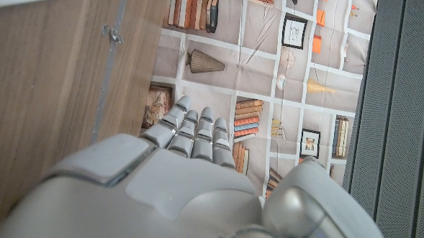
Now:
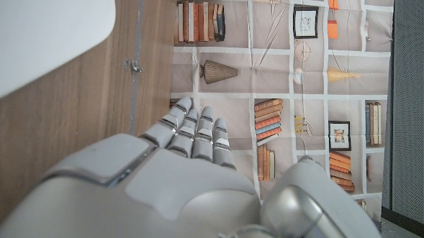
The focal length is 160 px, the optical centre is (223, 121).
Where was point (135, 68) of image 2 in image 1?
[114, 37]
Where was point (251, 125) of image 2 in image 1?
[231, 121]
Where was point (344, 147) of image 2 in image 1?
[312, 155]
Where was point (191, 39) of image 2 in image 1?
[181, 24]
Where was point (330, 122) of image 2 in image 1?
[303, 130]
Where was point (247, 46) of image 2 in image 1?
[237, 43]
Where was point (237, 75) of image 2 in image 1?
[224, 70]
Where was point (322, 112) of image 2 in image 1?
[297, 119]
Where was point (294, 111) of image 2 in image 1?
[272, 114]
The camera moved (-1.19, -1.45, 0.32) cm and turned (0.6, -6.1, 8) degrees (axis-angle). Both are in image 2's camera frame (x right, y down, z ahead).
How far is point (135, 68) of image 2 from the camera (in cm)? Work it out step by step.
Match in image 1: (114, 37)
Lens distortion: small, but non-square pixels can throw off triangulation
Depth ≈ 26.8 cm
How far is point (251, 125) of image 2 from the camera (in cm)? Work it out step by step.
Match in image 1: (231, 121)
Lens distortion: small
Without the rotation = (231, 121) rotated by (-0.6, 6.1, -8) degrees = (248, 120)
Parallax in y = 120 - 125 = -5 px, too small to triangulate
Depth ≈ 58.4 cm
